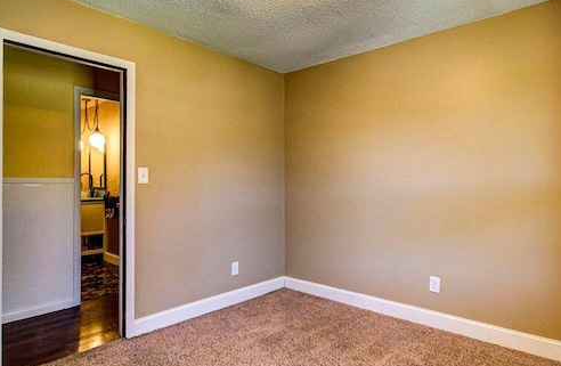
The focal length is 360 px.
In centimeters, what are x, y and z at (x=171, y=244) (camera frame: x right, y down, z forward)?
(-93, 53, 298)

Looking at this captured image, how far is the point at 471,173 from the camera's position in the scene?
279 centimetres

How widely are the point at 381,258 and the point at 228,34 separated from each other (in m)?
2.37

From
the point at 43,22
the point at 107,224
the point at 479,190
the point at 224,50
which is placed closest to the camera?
the point at 43,22

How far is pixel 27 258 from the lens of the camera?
3.06 meters

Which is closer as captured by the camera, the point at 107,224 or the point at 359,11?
the point at 359,11

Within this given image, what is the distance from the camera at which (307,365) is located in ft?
7.43

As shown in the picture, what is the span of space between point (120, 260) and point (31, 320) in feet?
3.64

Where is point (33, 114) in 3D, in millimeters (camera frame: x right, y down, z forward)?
(-2214, -608, 3187)

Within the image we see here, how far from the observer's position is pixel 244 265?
143 inches

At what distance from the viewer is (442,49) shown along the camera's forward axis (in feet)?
9.66

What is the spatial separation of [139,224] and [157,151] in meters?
0.61

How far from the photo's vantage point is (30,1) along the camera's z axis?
7.43ft

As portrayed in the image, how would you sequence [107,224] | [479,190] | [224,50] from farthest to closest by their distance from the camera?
[107,224]
[224,50]
[479,190]

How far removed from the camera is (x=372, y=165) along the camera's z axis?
3350 mm

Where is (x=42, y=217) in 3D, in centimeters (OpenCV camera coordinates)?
(-216, 32, 319)

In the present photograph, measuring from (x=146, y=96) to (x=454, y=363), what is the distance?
2.95 meters

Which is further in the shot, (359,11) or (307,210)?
(307,210)

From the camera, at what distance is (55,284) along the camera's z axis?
10.6 feet

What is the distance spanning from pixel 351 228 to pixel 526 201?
1.44 meters

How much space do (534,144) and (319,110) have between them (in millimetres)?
1908

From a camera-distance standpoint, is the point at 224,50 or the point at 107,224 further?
the point at 107,224

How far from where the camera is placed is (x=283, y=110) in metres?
4.12
